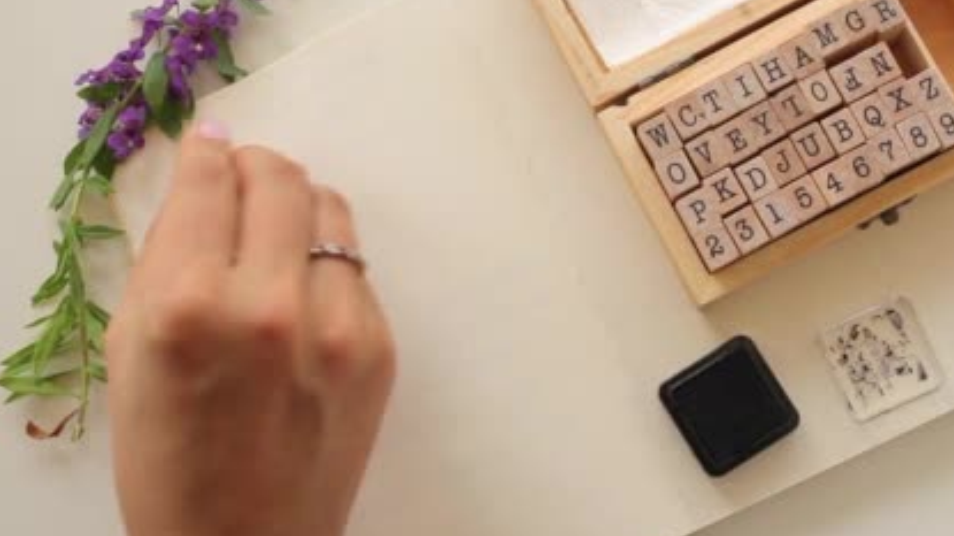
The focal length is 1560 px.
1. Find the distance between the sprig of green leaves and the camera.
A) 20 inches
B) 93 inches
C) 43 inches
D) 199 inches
A)
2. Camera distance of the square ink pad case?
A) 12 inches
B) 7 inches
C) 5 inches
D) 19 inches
D)
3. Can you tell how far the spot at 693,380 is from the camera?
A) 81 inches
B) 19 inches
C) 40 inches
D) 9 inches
B)
